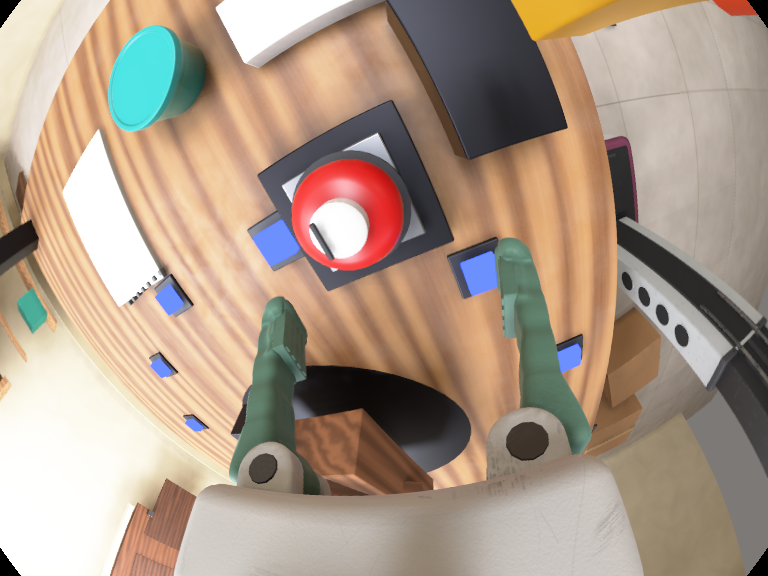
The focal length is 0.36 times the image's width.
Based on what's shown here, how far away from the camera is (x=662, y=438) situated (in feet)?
6.340

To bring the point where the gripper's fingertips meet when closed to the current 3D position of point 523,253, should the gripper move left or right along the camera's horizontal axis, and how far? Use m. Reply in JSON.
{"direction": "right", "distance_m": 0.054}

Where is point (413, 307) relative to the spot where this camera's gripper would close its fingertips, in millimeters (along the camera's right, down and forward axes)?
(28, 20, 170)

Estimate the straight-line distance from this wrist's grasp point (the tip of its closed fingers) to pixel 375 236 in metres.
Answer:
0.058

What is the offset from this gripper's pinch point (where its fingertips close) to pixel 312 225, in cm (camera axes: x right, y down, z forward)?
(-4.5, -3.8, 1.8)

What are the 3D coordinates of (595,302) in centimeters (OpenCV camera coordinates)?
(27.4, 1.9, 29.0)

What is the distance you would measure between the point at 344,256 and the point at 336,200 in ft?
0.115

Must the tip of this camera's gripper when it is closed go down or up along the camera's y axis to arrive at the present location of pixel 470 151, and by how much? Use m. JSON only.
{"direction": "up", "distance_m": 0.098}

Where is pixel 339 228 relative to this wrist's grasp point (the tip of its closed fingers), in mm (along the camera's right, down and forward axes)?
(-30, -36, 23)

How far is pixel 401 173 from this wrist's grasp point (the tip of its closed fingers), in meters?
0.117

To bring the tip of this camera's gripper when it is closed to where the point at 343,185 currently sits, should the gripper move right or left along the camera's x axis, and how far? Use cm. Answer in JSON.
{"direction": "left", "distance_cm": 2.9}

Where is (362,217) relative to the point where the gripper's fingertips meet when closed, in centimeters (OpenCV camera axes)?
(-1.7, -4.3, 2.4)

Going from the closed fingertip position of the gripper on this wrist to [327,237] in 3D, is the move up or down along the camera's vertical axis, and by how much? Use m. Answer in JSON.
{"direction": "up", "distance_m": 0.032}

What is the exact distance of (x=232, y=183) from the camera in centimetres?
24.1

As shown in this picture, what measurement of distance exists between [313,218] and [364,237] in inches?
1.30

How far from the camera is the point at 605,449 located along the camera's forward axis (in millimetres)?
1368

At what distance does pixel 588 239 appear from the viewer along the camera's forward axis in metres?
0.249

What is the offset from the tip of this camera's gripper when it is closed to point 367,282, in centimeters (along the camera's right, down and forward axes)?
(-2.2, -0.8, 15.7)

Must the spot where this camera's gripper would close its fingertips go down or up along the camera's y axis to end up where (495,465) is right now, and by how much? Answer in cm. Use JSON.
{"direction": "down", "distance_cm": 3.4}

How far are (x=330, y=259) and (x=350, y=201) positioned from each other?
37 millimetres
